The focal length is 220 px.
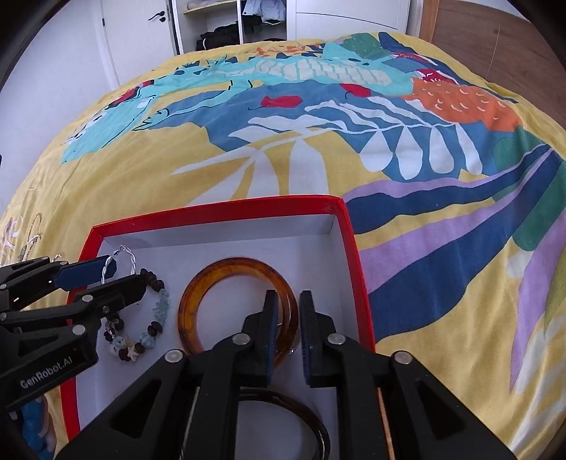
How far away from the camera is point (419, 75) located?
328 millimetres

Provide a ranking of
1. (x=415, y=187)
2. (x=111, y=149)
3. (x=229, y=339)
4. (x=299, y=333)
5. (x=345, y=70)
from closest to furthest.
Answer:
1. (x=229, y=339)
2. (x=299, y=333)
3. (x=415, y=187)
4. (x=111, y=149)
5. (x=345, y=70)

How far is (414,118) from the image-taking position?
24.6 cm

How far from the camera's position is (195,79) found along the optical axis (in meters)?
0.392

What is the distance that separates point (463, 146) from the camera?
0.663 ft

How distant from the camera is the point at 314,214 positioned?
0.134 m

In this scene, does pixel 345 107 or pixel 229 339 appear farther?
pixel 345 107

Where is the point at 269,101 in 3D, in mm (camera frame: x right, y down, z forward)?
(-28, -208, 276)

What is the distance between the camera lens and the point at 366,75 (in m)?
0.364

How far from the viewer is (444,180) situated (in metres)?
0.172

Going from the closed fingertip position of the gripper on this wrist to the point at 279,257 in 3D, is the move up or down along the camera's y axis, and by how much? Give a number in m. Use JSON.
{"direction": "up", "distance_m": 0.026}

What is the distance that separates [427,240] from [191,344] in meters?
0.176

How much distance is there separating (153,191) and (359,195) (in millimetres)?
188

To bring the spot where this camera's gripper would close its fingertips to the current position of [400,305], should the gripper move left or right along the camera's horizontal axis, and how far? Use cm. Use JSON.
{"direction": "right", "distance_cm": 7.0}

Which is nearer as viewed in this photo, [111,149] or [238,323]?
[238,323]

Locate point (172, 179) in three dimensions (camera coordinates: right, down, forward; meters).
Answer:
(-0.111, -0.060, 0.184)

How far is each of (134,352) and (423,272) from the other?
207 millimetres

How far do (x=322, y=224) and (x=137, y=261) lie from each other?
0.145 m

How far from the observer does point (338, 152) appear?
0.180 metres

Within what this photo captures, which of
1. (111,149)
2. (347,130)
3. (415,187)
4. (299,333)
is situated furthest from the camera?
(111,149)

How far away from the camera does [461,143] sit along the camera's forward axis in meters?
0.205

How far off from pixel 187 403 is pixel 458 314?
16.2cm

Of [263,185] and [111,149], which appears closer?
[263,185]

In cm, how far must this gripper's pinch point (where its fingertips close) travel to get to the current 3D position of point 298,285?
1.2

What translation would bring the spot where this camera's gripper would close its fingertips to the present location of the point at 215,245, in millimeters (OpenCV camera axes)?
(-52, -33, 19)

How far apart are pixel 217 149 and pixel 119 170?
147 millimetres

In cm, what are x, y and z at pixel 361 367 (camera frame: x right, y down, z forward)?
(2.5, 4.2, 6.2)
